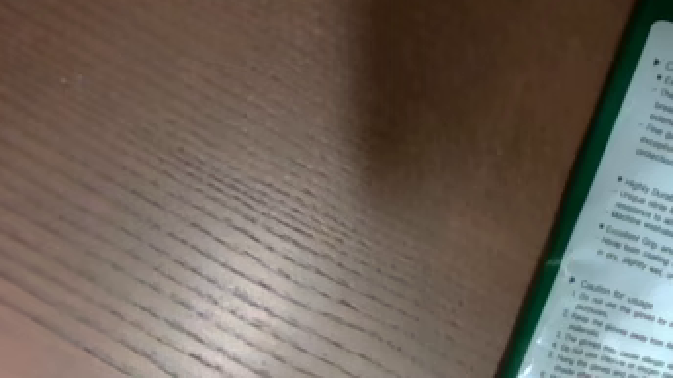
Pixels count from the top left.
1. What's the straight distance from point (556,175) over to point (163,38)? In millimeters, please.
124mm.
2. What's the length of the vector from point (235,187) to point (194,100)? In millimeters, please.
28mm.
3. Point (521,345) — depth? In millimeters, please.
193mm.
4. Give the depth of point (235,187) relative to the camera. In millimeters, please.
203mm.
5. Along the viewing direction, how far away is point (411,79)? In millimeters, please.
191mm.
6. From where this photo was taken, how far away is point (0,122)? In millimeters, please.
207mm.
